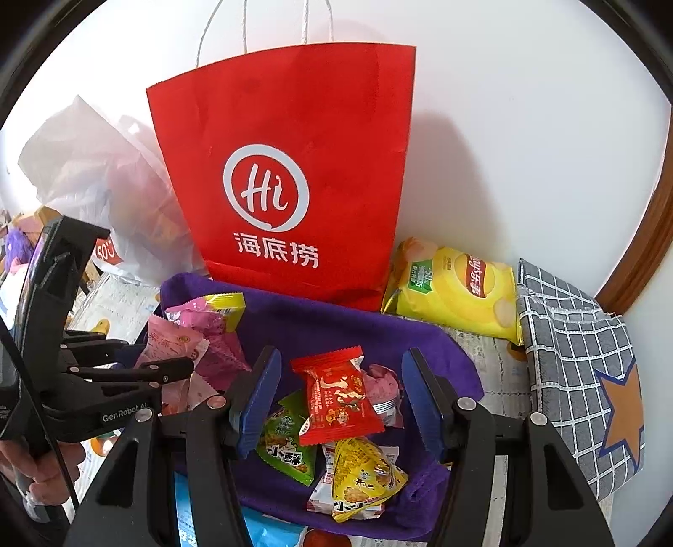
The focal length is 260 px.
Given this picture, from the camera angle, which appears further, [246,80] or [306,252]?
[306,252]

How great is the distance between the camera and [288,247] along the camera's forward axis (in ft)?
0.779

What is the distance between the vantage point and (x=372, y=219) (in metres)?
0.193

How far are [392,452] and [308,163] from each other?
0.237m

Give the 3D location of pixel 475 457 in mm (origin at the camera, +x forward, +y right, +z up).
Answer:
(50, 35, -45)

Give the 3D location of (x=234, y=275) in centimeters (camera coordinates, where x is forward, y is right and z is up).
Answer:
(29.5, -13.0, 1.3)

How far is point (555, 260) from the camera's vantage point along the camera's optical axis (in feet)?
1.017

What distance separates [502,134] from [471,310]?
212mm

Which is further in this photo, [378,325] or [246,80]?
[378,325]

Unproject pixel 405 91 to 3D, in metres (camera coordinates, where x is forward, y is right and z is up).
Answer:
(0.115, 0.037, 0.112)

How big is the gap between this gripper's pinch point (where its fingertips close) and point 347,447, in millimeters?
77

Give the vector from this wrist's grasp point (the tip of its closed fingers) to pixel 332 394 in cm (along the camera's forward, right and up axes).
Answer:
(3.1, -0.8, -3.4)

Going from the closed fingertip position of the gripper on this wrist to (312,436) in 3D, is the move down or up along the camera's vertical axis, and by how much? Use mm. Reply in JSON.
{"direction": "down", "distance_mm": 60}

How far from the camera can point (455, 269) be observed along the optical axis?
0.287 metres

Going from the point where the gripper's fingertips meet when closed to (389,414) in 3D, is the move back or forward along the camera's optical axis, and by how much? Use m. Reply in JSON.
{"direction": "forward", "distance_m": 0.063}

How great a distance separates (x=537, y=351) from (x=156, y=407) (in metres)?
0.328

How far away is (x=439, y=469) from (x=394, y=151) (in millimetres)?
234

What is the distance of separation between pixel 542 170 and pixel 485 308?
0.197 meters

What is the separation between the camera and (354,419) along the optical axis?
0.498ft

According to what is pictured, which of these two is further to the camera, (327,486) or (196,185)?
(196,185)

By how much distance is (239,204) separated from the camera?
0.215 metres

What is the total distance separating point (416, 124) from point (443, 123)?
0.032 metres

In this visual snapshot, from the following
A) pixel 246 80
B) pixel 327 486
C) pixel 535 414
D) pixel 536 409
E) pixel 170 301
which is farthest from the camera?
pixel 170 301

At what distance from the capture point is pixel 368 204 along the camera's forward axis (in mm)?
184

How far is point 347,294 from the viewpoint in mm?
264

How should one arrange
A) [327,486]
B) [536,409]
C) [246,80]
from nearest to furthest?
[246,80] → [327,486] → [536,409]

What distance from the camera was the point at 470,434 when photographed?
59mm
